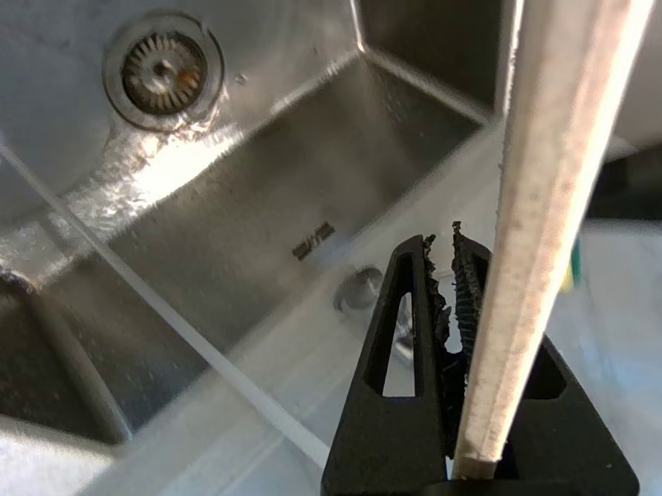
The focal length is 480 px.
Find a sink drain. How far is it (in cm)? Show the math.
Pixel: (162, 69)
Edge pixels: (106, 92), (219, 50)
Apparent span = √((219 - 106)² + (92 - 50)²) = 121 px
Real span ≈ 11.2 cm
Depth = focal length · real span / apparent span = 480 · 11.2 / 121 = 44.4 cm
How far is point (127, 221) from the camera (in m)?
0.508
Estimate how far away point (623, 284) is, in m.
0.562
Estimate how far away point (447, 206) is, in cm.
57.5
